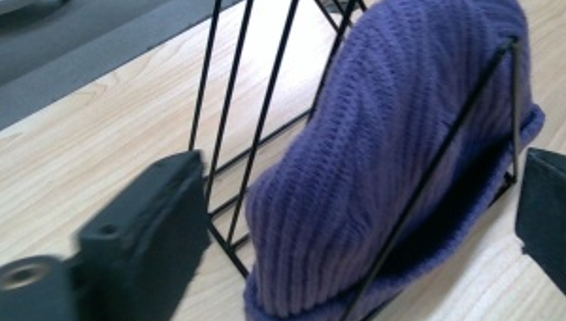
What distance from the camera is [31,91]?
133.9cm

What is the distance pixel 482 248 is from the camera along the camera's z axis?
26.2 centimetres

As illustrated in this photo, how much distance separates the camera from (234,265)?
0.277 metres

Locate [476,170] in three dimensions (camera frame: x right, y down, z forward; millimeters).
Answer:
(117, 6, 238)

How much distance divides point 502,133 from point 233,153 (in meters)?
0.200

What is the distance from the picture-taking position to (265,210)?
0.479ft

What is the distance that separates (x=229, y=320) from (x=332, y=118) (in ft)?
0.588

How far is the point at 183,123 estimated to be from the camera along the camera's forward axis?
364mm

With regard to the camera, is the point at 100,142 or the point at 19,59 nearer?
the point at 100,142

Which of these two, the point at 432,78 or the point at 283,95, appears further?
the point at 283,95

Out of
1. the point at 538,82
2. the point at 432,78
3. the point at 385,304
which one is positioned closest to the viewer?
the point at 432,78

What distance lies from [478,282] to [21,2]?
1767 millimetres

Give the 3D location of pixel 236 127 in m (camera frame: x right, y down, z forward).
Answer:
(-0.038, -0.028, 0.353)

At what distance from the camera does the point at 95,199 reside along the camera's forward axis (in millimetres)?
327

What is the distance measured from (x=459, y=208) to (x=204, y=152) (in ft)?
0.667

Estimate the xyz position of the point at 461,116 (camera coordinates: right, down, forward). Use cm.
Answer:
(6.0, -1.5, 13.3)

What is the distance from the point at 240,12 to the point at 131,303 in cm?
42.8

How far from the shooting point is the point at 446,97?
146mm

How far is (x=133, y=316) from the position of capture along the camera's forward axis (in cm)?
6.9

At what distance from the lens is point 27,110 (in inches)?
50.90

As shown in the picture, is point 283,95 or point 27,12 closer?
point 283,95

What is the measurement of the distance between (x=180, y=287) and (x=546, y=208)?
0.255ft

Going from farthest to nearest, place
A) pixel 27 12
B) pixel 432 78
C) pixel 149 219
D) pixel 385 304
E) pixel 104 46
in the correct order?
pixel 27 12
pixel 104 46
pixel 385 304
pixel 432 78
pixel 149 219
